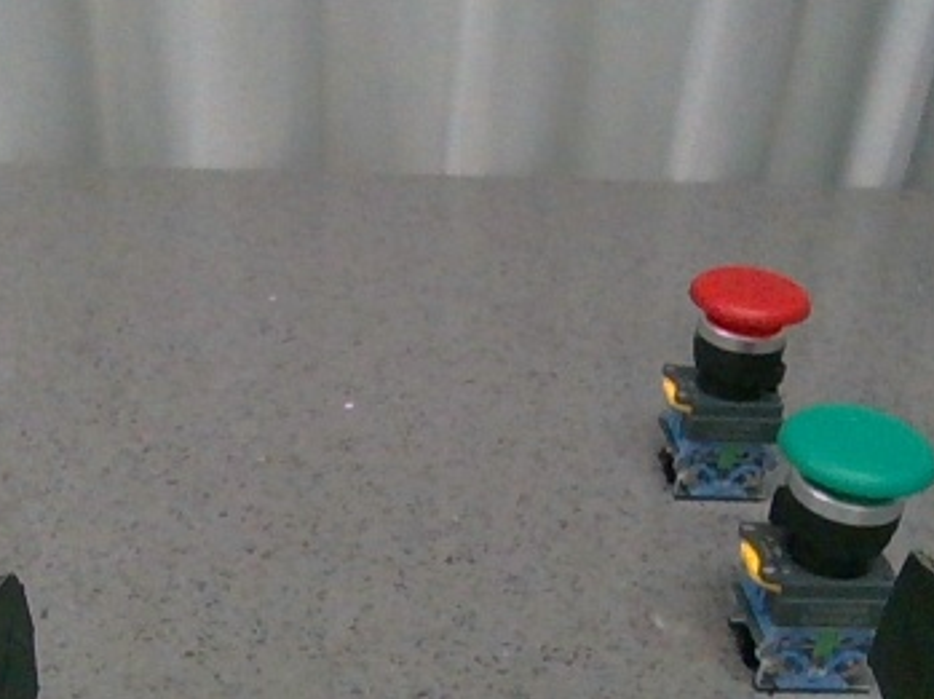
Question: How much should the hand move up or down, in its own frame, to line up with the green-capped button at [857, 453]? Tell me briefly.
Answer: You'd move 8.1 cm down.

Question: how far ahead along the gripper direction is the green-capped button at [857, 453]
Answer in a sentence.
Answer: Projected onto the approach axis, the distance from the fingertips to the green-capped button at [857, 453] comes to 14.4 cm.

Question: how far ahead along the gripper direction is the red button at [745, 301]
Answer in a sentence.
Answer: Projected onto the approach axis, the distance from the fingertips to the red button at [745, 301] comes to 23.1 cm.

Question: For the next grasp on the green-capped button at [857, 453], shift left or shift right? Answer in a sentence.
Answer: With respect to the fingers, the green-capped button at [857, 453] is located on the right.

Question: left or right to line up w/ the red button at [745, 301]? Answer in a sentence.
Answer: For alignment with the red button at [745, 301], the direction of travel is right.

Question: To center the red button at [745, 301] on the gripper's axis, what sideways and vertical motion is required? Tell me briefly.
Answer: Move the gripper 12.1 cm right and 8.1 cm down.

